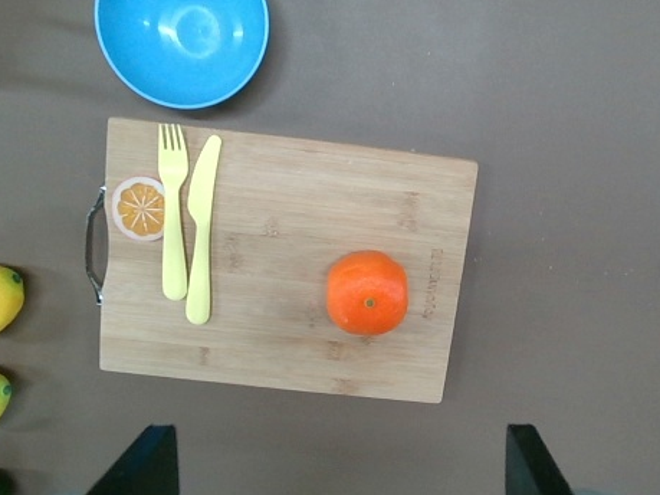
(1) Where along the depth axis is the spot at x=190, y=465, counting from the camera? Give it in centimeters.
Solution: 58.3
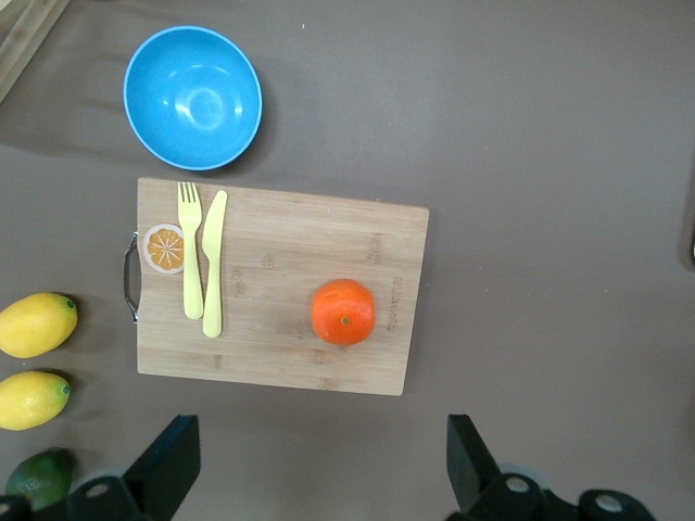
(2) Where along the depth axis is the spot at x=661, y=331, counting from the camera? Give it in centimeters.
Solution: 54.4
